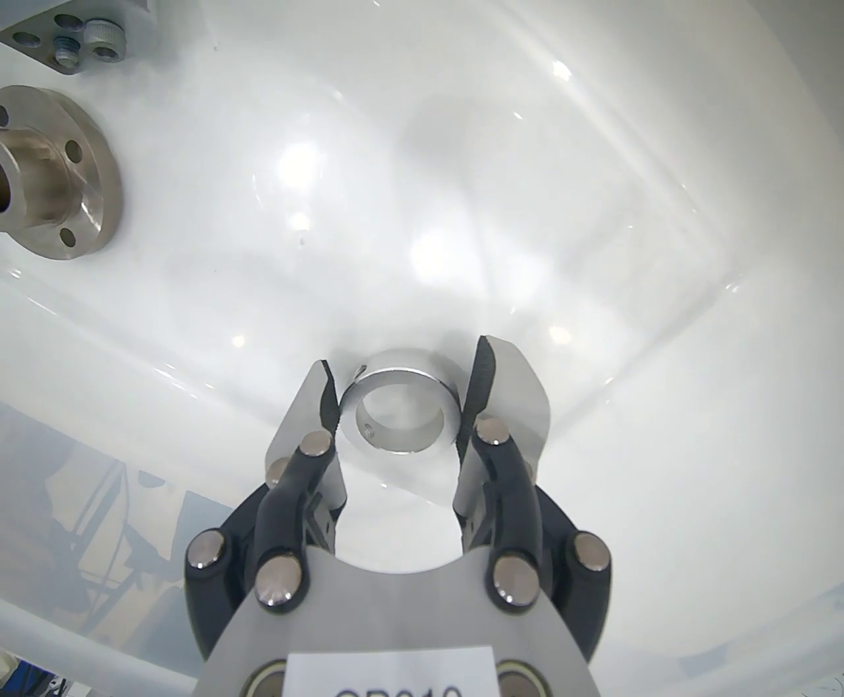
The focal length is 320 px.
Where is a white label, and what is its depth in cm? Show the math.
Position in the image: (391, 672)
Edge pixels: (285, 671), (496, 671)
Apparent size = 496 - 285 = 211 px
Physical size ≈ 3.3 cm
Distance = focal length * physical size / apparent size = 320 * 3.3 / 211 = 5.0 cm
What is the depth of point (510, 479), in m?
0.076
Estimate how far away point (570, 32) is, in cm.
7.9
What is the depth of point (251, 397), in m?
0.148
